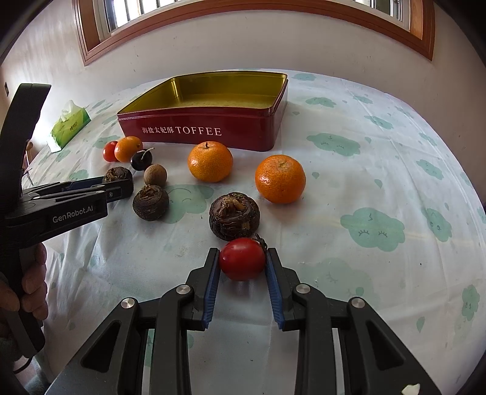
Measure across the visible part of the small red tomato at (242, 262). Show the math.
True size ≈ 2.7 cm
Endpoints: (242, 237), (242, 281)
Size in the image = 281 - 237 = 44 px
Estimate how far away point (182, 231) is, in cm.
14.6
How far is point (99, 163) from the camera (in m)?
0.22
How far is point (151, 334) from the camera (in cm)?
9.6
